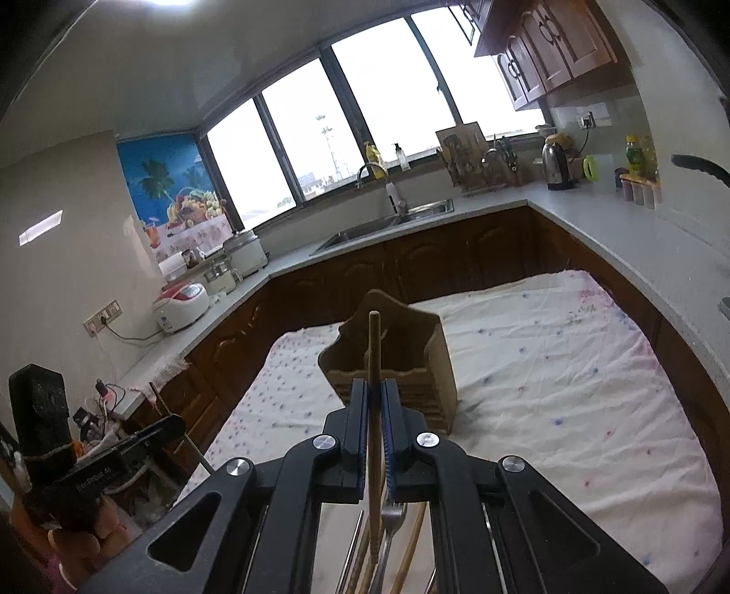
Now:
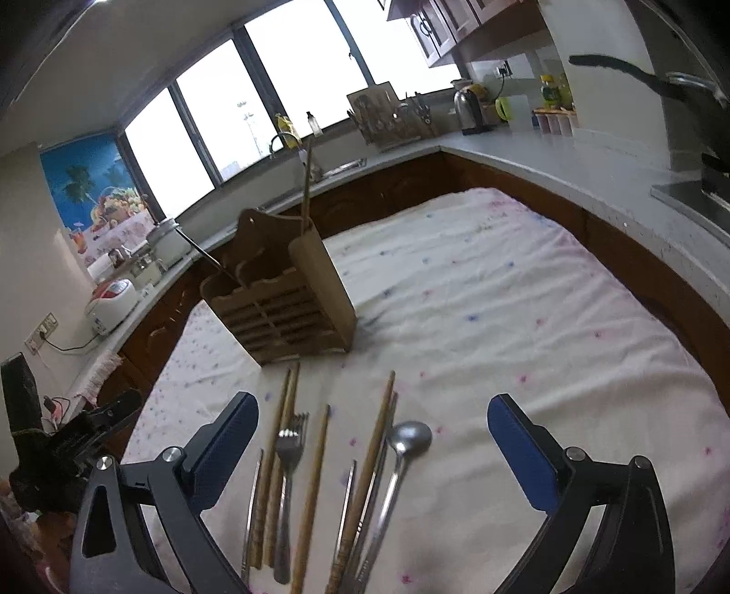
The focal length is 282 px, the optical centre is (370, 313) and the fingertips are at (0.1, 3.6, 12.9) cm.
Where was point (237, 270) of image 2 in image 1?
[365, 356]
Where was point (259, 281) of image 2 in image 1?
[387, 371]
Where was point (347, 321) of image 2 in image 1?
[452, 407]
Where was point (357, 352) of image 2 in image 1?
[458, 436]
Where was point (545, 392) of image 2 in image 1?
[601, 496]
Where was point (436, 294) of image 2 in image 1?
[530, 391]
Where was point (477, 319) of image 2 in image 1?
[562, 424]
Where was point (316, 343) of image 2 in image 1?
[424, 424]
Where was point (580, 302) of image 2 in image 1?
[643, 418]
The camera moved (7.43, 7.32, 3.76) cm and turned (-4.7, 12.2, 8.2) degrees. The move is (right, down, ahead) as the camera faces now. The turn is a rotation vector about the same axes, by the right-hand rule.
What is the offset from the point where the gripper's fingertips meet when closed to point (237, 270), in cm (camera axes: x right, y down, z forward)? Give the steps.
Same point in image 1: (365, 356)
Lens distortion: too large to triangulate
Depth ≈ 27.4 cm
Right of the camera ≈ -14.2 cm
Down from the camera ≈ -4.5 cm
Offset = (right, down, depth) − fingertips = (-14.2, -4.5, 27.4) − (0.1, 3.6, 12.9) = (-14.3, -8.1, 14.5) cm
If I closed now, would that point be between the fingertips? no
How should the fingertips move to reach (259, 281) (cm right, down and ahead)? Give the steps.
Same point in image 1: (387, 371)
Lens distortion: too large to triangulate
Depth ≈ 27.5 cm
Right of the camera ≈ -11.5 cm
Down from the camera ≈ -3.3 cm
Offset = (right, down, depth) − fingertips = (-11.5, -3.3, 27.5) − (0.1, 3.6, 12.9) = (-11.6, -6.9, 14.6) cm
If I closed now, would that point be between the fingertips? no
